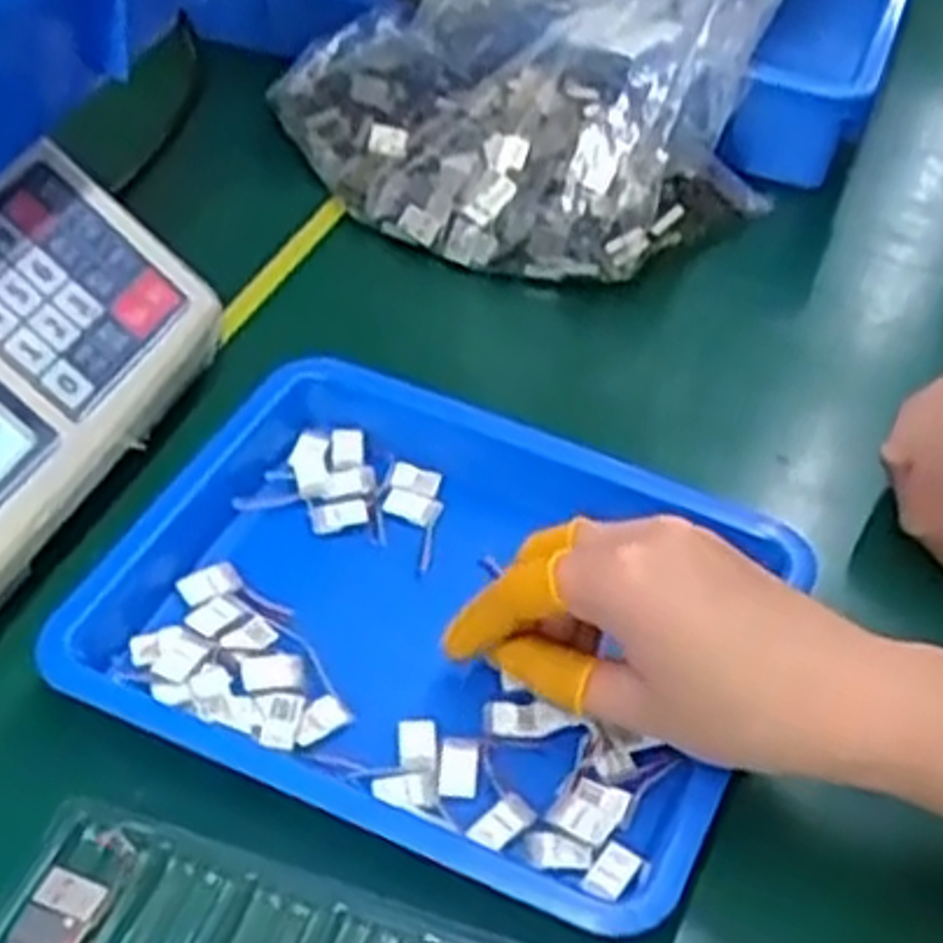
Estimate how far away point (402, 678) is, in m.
0.464
